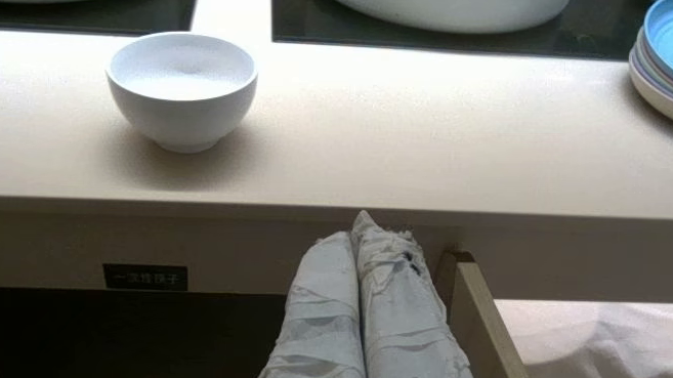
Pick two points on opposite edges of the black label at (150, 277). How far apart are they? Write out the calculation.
Physical size ≈ 7.0 cm
Opposite edges: (103, 276), (187, 279)
Apparent size = √((187 - 103)² + (279 - 276)²) = 84 px
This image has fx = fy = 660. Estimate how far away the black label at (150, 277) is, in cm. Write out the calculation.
Distance from the camera = focal length · physical size / apparent size = 660 · 7.0 / 84 = 55.0 cm
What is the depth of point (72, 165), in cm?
50.9
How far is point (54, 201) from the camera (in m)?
0.483
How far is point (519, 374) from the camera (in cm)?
45.9
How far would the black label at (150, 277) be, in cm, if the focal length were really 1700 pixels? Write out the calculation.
Distance from the camera = focal length · physical size / apparent size = 1700 · 7.0 / 84 = 141.7 cm
